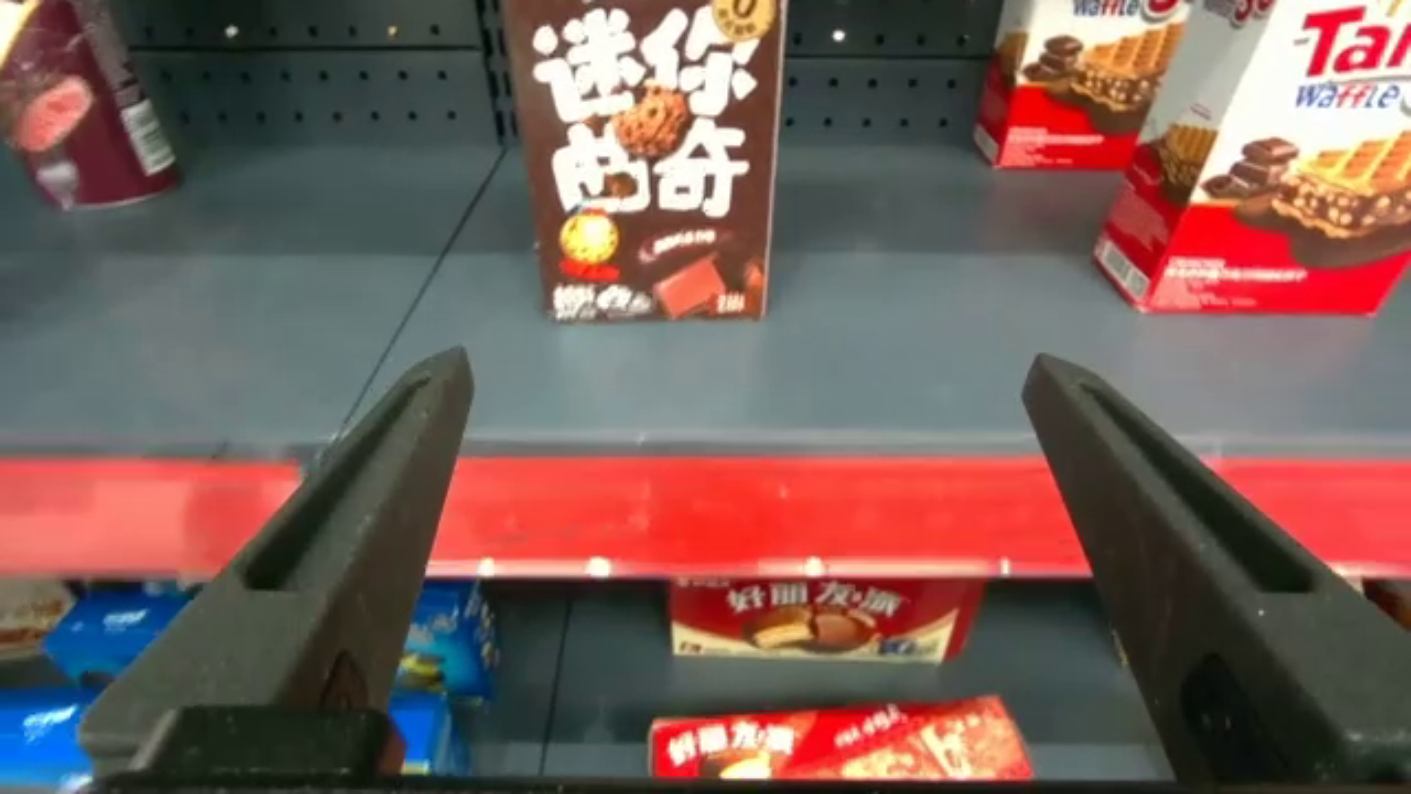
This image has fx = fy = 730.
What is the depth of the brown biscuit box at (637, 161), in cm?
26.4
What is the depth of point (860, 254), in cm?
35.0
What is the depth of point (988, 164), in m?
0.447
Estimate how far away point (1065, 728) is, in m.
0.591
